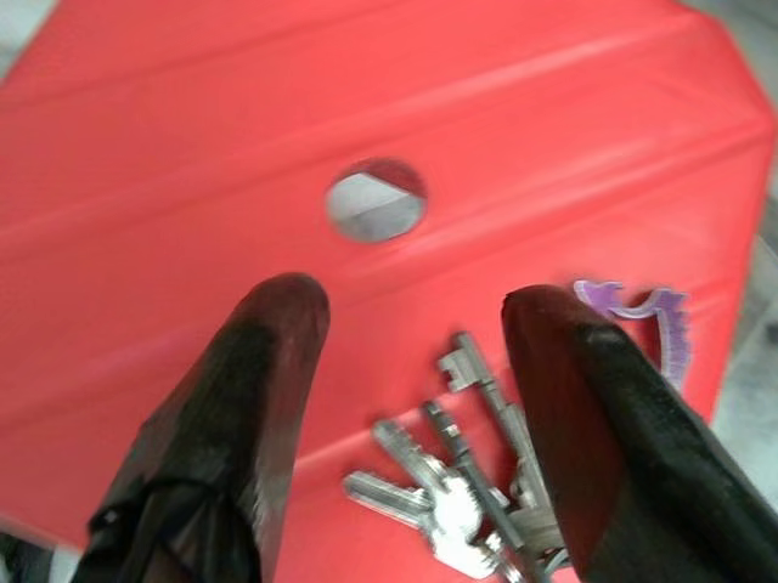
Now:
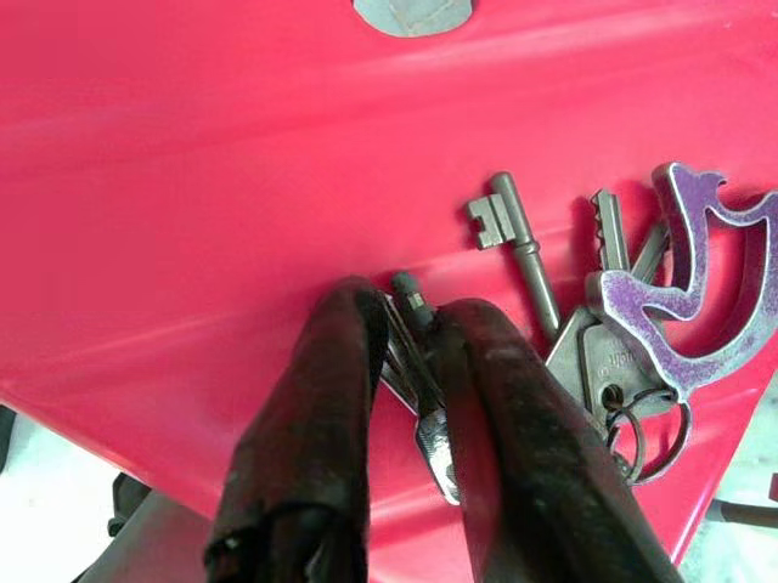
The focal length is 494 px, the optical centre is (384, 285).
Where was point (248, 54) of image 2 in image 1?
[247, 275]
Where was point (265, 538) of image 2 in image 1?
on the gripper
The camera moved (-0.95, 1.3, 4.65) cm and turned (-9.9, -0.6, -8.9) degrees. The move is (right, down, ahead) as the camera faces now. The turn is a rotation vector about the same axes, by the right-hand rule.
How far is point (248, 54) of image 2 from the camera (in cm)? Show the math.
Match in image 1: (247, 275)
Lens distortion: small
Without the rotation = (247, 275) rotated by (9.9, 0.6, 8.9) degrees = (260, 168)
Disparity in y = 168 - 54 = 114 px
Pixels from centre = 168 - 285 = -117 px
Depth = (focal length · move down - pixels from centre · move ahead) / disparity = (494 · 1.3 - (-117) · 4.65) / 114 = (642.2 - (-544.05)) / 114 = 1186.25 / 114 = 10.4 cm
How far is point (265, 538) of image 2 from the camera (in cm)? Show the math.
Match in image 1: it moves with the camera, so can't triangulate
Depth by eye ≈ 5.5 cm
